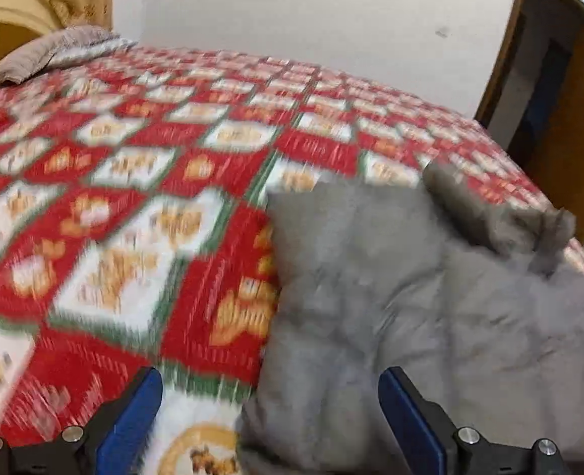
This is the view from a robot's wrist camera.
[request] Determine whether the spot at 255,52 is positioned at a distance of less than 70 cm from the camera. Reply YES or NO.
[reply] NO.
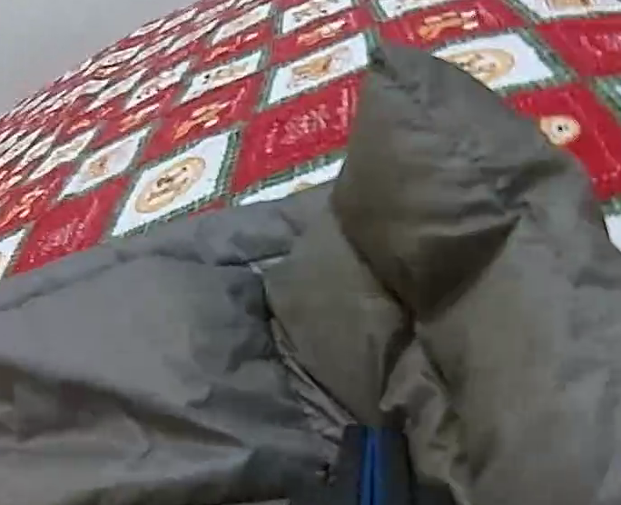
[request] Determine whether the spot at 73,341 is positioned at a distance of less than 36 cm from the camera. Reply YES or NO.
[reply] YES.
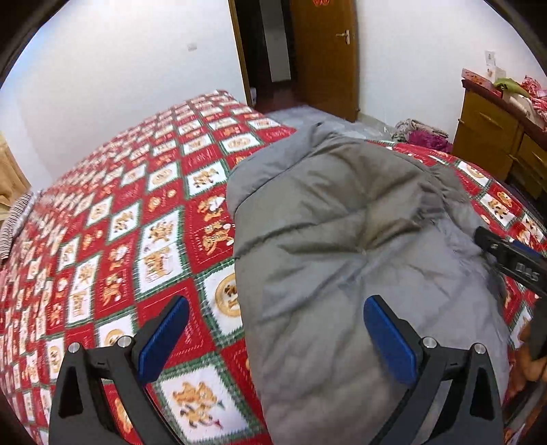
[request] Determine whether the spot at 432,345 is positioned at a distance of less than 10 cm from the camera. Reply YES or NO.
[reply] YES.
